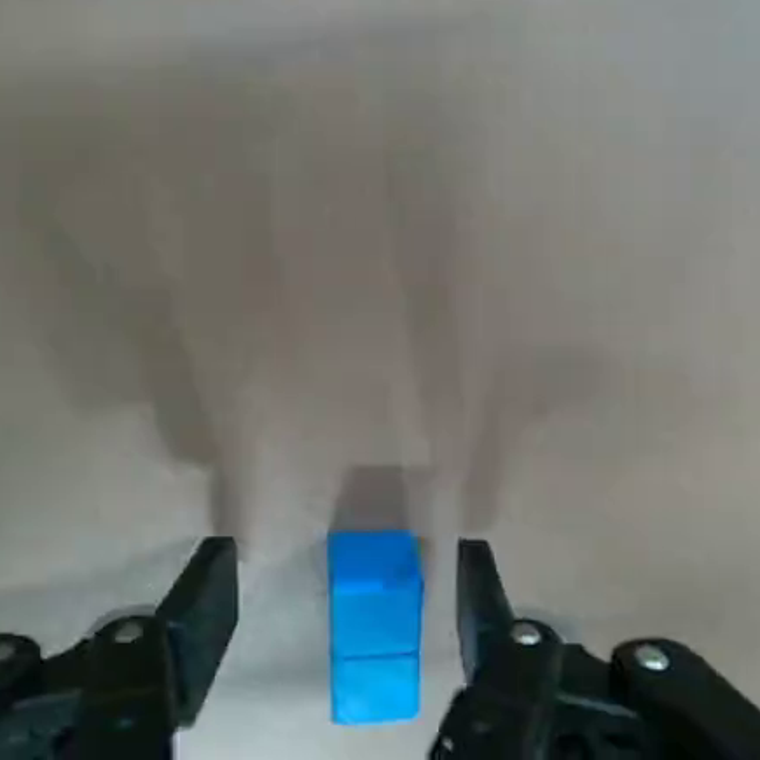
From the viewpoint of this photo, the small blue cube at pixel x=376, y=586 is 143 millimeters away.
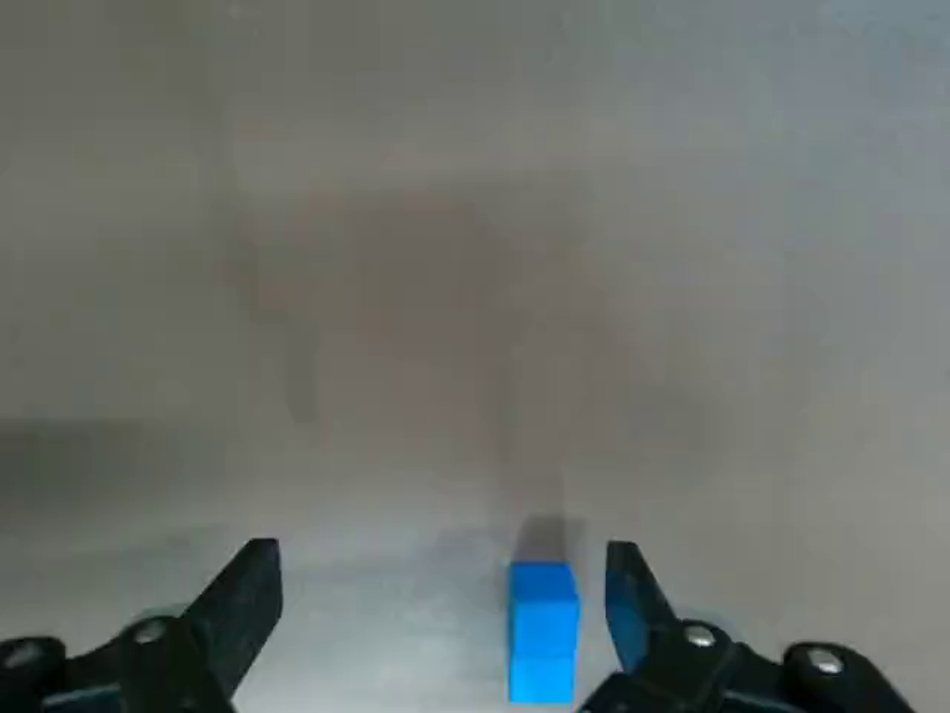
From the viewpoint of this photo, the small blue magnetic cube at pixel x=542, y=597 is 168 millimeters away.
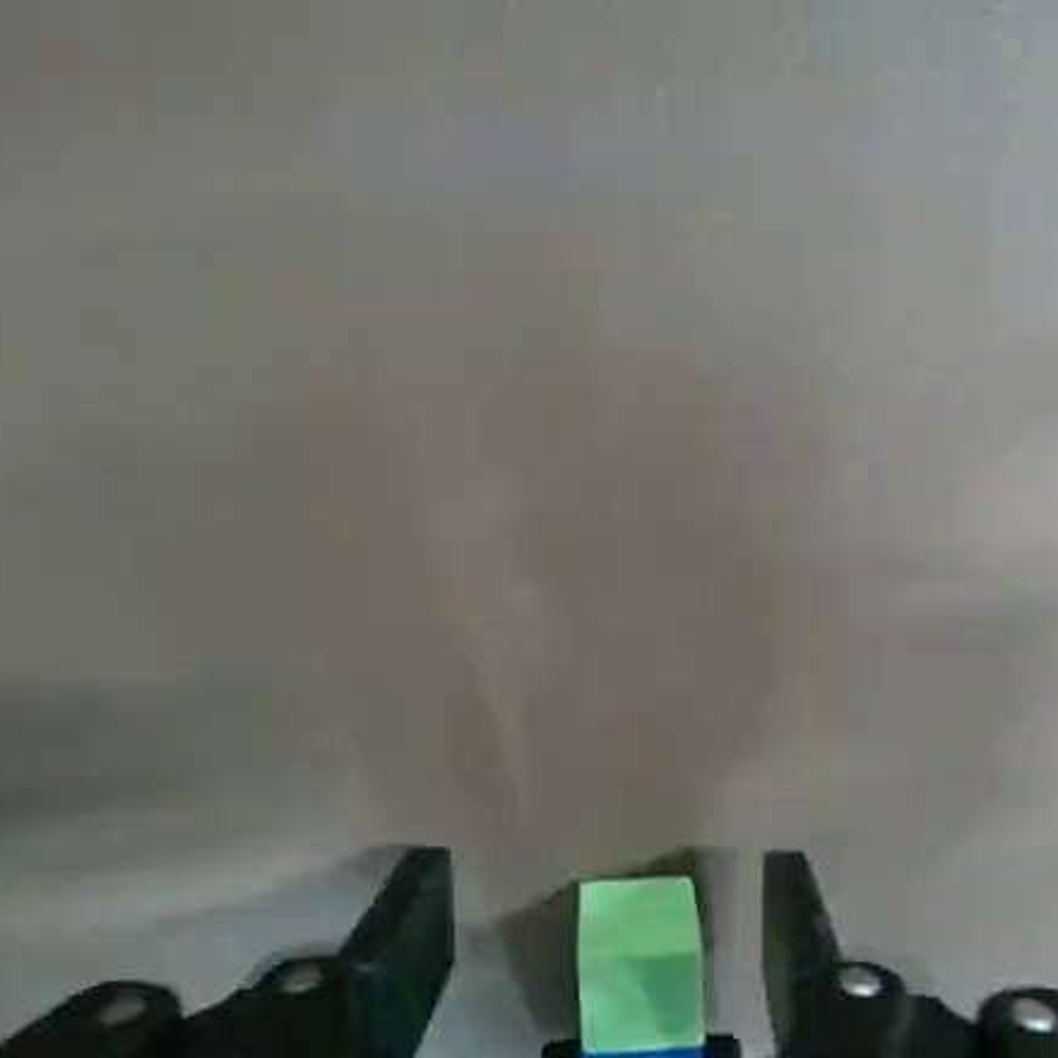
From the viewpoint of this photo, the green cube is 146 millimeters away.
